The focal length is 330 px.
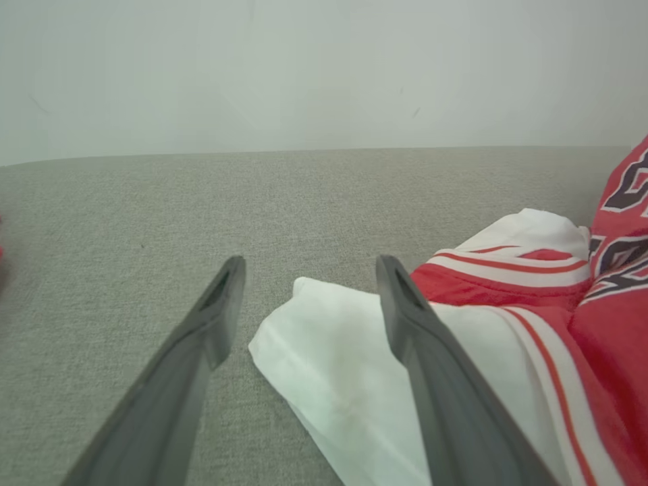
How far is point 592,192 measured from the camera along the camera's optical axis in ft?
1.033

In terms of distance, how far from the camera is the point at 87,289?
7.07 inches

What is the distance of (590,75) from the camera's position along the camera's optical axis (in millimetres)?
559

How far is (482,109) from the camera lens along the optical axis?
559mm

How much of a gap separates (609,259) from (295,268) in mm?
161

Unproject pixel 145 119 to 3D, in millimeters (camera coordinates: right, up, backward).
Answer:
(-263, 182, -463)

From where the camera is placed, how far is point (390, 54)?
478 millimetres

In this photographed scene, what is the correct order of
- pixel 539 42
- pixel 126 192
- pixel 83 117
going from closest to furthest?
1. pixel 126 192
2. pixel 83 117
3. pixel 539 42

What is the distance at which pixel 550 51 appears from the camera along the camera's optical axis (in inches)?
20.51

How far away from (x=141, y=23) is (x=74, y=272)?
1.225 feet

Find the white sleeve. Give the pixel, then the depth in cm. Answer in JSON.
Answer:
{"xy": [333, 351], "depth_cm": 13.5}

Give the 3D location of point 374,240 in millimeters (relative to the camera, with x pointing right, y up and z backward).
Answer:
(33, 2, -226)

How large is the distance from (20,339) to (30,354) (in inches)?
0.52

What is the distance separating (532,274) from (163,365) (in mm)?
180

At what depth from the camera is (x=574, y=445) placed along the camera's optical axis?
10.0 cm

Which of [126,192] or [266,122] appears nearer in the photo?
[126,192]

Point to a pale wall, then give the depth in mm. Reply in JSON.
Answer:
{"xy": [280, 67], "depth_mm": 460}

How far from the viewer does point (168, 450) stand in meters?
0.058

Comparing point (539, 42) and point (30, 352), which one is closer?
point (30, 352)
